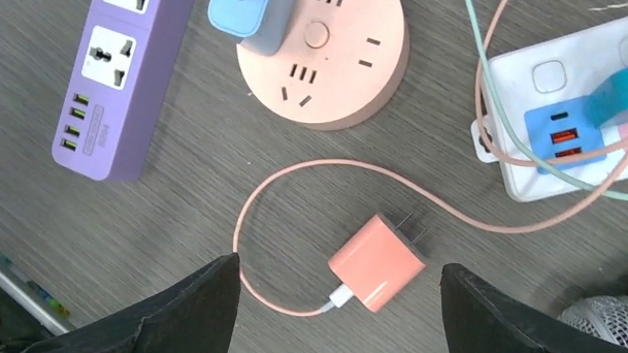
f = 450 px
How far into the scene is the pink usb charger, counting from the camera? The camera sees the pink usb charger at a depth of 25.7 centimeters.
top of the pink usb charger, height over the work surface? The top of the pink usb charger is 2.7 centimeters above the work surface.
